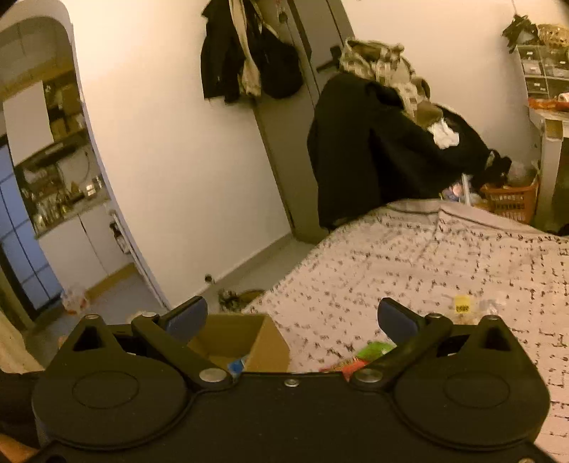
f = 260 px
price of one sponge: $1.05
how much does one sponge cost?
one sponge costs $1.05.
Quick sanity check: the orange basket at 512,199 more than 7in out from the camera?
Yes.
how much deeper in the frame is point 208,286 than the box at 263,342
43.4in.
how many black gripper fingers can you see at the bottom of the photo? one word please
two
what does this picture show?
it shows a tilted view of a home interior with a patterned cloth-covered surface, dark clothes piled up behind it, and a kitchen area through an opening on the left.
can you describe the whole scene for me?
a black two-fingered gripper reaches in from the bottom, near an open cardboard box and a surface covered in a light patterned cloth with a few small colourful items on it. behind that there's a heap of dark clothing, with more dark coats hanging up by a grey door. on the left, an opening in the white wall leads to what looks like a kitchen with shelves and white cabinets.
